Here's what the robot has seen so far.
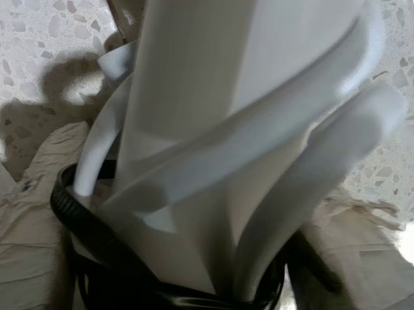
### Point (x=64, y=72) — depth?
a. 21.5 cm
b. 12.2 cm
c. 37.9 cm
b.

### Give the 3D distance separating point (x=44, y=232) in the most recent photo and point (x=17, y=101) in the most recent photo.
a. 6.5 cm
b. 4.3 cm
a.

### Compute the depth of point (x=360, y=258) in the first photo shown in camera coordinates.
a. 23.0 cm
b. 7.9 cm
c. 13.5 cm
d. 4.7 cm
b.

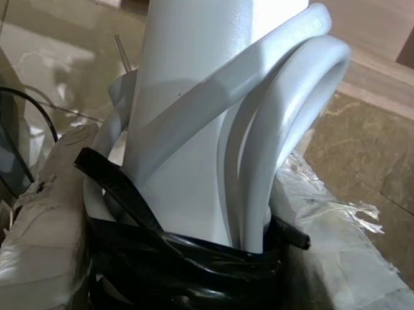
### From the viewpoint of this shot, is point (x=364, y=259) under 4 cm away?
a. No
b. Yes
a.

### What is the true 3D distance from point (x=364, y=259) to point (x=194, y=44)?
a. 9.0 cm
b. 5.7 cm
b.

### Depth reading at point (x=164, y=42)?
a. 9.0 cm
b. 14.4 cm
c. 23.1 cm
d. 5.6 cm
a.

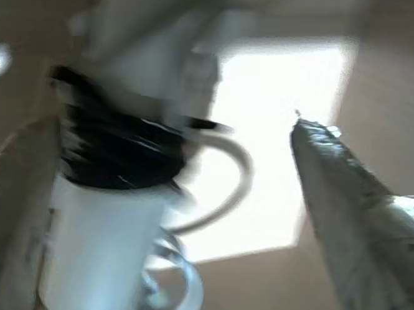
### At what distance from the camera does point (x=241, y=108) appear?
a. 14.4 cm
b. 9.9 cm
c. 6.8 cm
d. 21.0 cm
d.

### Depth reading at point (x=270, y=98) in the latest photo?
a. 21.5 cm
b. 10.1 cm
a.

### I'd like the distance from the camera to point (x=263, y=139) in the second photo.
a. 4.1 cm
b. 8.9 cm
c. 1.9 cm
b.

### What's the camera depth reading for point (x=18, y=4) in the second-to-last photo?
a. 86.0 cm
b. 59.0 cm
b.

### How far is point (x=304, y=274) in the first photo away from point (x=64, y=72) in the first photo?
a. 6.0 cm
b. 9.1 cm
b.

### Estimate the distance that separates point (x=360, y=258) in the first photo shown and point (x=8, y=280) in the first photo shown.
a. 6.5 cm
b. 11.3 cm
a.

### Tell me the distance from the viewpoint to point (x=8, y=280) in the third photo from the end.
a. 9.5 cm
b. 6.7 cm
b.

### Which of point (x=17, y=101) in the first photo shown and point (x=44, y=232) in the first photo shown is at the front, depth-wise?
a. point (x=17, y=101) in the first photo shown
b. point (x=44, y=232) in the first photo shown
b.

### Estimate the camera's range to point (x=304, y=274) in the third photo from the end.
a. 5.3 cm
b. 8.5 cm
b.

